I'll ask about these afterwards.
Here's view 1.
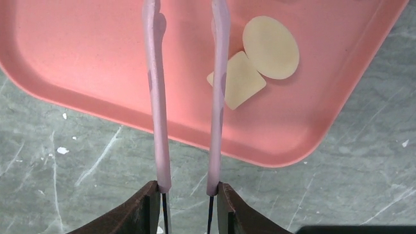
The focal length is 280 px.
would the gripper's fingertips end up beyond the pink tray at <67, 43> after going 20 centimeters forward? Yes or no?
yes

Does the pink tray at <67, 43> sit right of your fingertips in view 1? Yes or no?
no

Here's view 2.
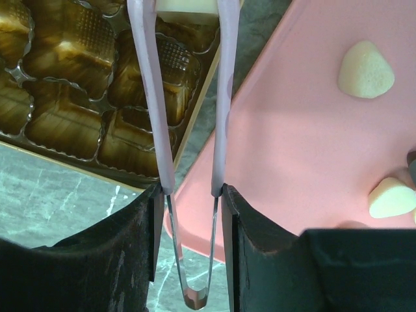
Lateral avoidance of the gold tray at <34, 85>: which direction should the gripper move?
right

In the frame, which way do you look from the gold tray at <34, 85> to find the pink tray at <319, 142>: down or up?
down

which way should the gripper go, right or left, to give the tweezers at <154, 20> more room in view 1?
right

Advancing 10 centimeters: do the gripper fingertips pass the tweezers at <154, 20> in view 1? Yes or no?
yes

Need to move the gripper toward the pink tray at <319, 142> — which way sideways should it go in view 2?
right

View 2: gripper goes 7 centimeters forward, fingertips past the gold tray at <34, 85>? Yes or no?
yes

